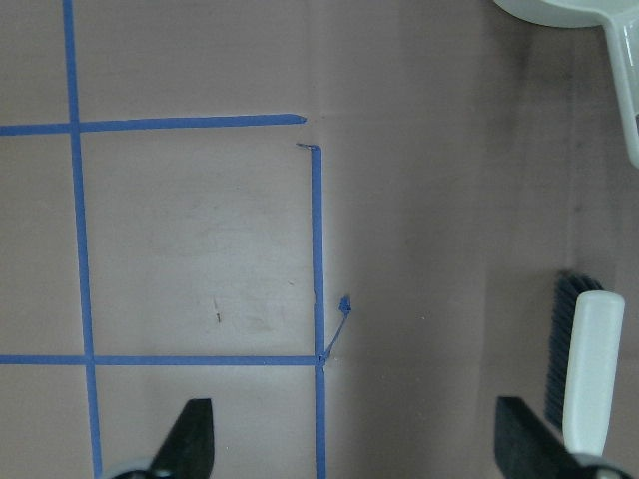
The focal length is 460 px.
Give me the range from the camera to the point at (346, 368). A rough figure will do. 47 cm
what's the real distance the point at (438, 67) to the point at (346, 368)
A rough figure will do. 30 cm
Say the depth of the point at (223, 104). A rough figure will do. 45 cm
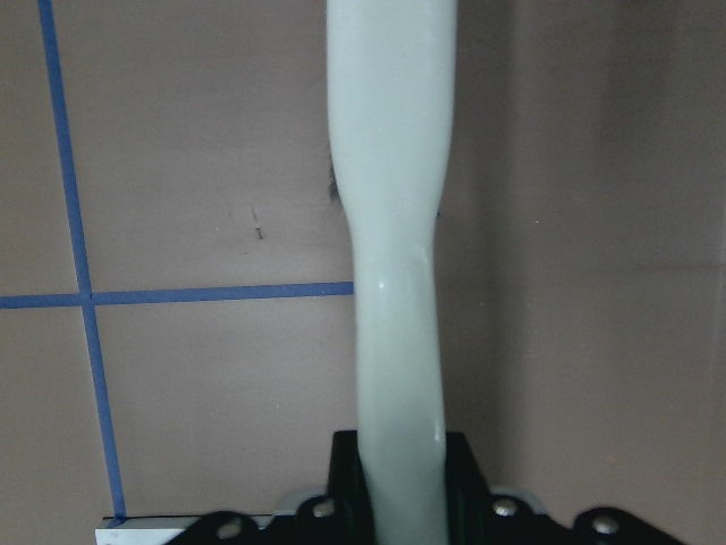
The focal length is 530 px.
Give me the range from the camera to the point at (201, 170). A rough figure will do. 39 cm
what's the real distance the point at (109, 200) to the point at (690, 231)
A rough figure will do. 43 cm
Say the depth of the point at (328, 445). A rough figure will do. 42 cm
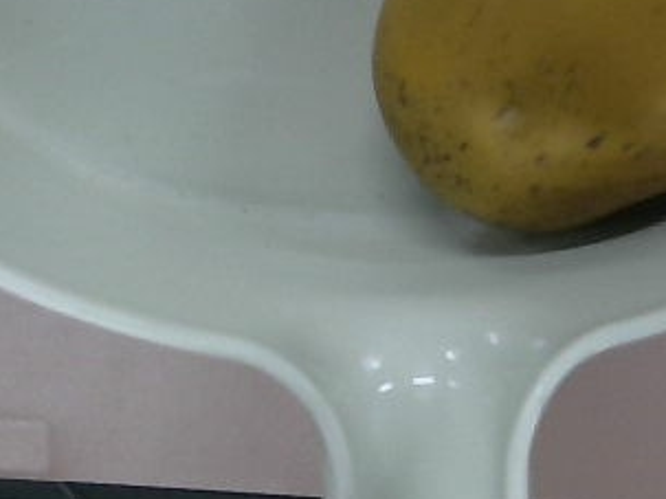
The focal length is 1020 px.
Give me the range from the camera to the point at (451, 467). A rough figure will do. 14 cm
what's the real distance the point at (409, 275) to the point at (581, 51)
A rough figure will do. 5 cm
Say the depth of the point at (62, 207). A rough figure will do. 17 cm
